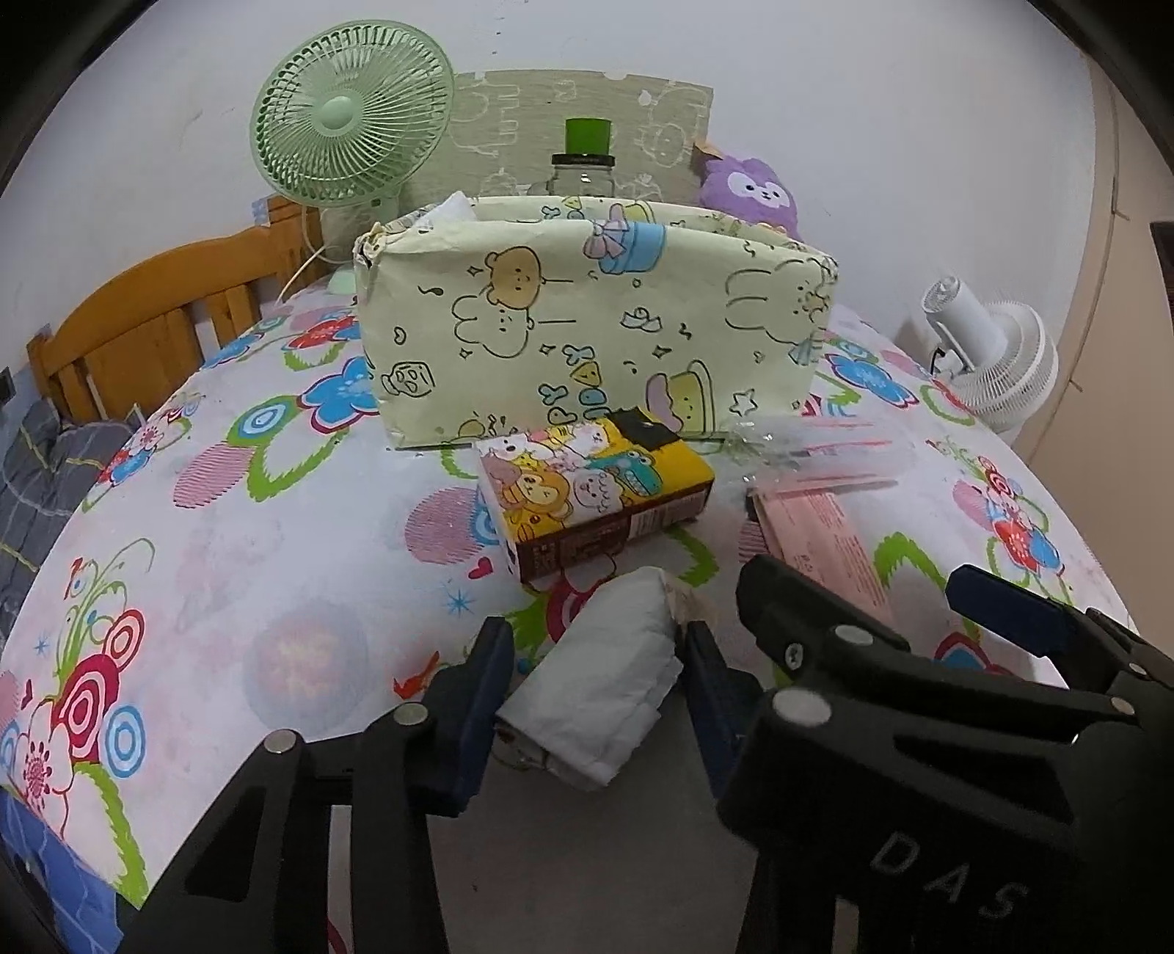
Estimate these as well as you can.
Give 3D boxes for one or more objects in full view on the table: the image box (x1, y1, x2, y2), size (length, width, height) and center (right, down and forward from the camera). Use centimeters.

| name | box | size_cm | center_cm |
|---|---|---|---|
| colorful cartoon box | [475, 409, 714, 583] | [7.2, 4.9, 2.5] | [0.0, 0.5, 15.9] |

